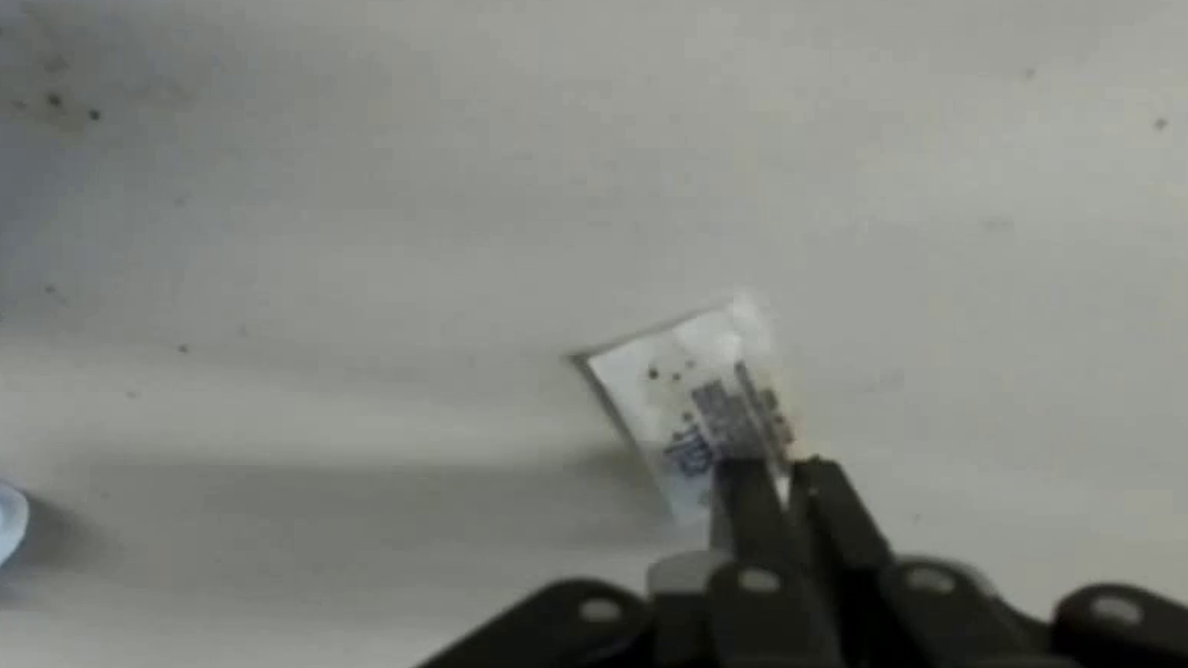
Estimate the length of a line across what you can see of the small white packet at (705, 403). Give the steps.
Real size ≈ 2.6 cm
Opposite edges: (632, 443), (777, 365)
Size in the image = √((777 - 632)² + (443 - 365)²) = 165 px
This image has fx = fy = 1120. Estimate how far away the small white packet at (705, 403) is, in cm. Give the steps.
Distance = focal length × real size / size in the image = 1120 × 2.6 / 165 = 17.6 cm
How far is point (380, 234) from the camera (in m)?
0.16
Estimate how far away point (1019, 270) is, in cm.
15.7
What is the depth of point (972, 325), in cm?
16.4
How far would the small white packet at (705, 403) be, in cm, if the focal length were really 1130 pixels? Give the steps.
Distance = focal length × real size / size in the image = 1130 × 2.6 / 165 = 17.8 cm
